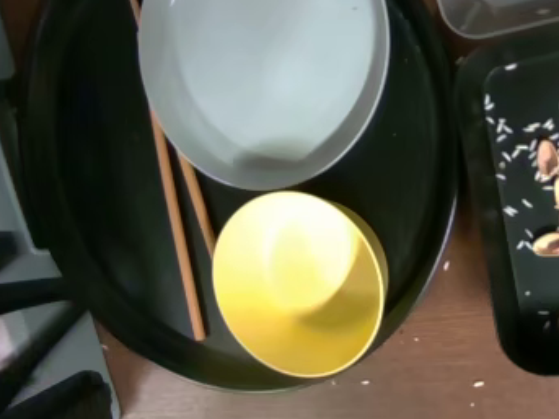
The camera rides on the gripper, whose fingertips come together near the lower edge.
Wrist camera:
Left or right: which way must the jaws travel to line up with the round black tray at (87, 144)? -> left
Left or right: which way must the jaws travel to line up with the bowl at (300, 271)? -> left
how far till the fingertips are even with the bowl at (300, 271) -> roughly 0.252 m
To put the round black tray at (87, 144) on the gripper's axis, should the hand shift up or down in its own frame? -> down
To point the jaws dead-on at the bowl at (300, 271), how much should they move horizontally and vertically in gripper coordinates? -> left: 0.043 m and down: 0.127 m
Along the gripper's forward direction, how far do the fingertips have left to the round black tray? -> roughly 0.343 m
